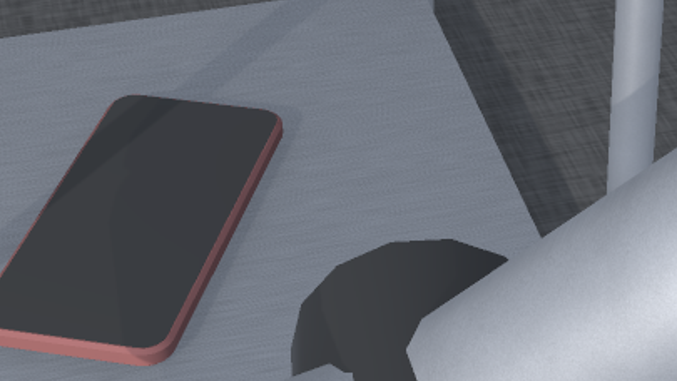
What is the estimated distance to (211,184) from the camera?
729mm

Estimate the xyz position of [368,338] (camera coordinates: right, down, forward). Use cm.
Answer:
(0.8, 4.0, 50.5)

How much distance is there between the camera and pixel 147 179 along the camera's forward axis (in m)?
0.73

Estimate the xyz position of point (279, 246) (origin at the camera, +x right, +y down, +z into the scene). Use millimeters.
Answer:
(-22, 21, 709)

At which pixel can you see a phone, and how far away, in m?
(132, 231), 0.707 m

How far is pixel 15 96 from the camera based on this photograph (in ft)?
2.62

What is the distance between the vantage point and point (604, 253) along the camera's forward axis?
43.9 centimetres

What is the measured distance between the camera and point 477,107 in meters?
0.78

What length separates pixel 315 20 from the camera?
839 millimetres

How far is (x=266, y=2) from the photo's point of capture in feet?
2.80

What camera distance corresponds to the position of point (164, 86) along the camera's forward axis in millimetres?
801

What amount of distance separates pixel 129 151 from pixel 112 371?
12.1 cm
